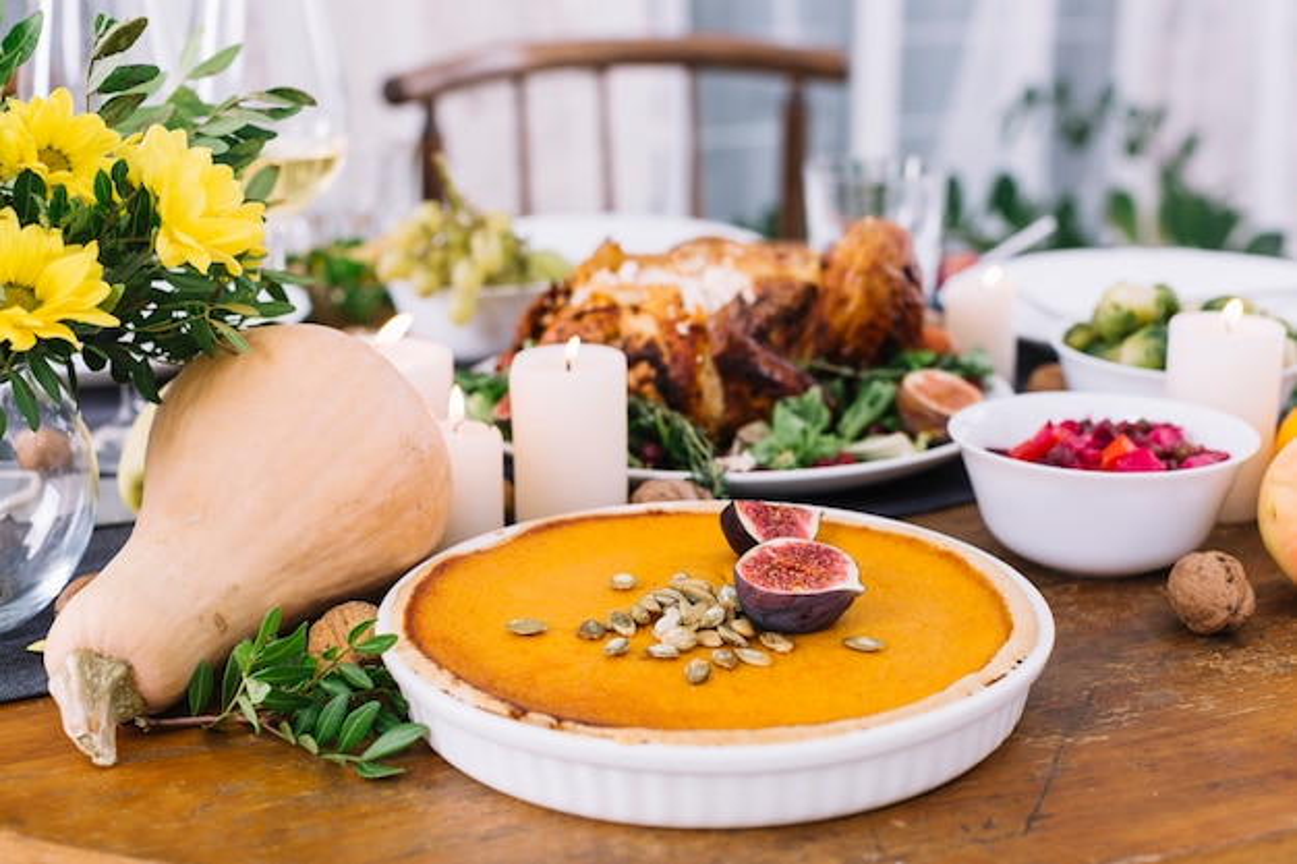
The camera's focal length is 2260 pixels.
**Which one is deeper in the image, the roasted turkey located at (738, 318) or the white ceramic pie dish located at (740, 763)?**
the roasted turkey

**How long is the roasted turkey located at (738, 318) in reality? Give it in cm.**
about 24.0 cm

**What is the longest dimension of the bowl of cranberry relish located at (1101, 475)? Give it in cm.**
about 13.0 cm

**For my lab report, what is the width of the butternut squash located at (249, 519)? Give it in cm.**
about 11.4 cm

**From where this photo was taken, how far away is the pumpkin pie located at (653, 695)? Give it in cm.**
about 92.1 cm

